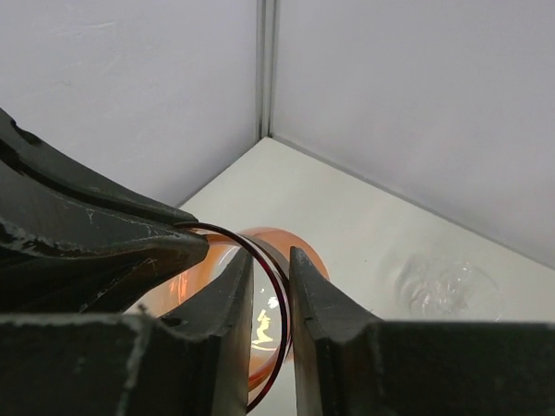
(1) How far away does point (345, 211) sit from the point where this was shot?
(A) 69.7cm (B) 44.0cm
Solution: A
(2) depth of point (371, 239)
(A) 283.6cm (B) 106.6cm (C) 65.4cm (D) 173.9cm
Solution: C
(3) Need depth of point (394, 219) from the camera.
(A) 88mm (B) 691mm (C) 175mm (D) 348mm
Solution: B
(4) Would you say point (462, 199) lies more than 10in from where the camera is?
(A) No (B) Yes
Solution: B
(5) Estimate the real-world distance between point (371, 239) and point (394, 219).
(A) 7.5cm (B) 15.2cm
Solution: A
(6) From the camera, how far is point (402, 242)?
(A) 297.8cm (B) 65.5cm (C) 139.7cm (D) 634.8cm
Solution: B
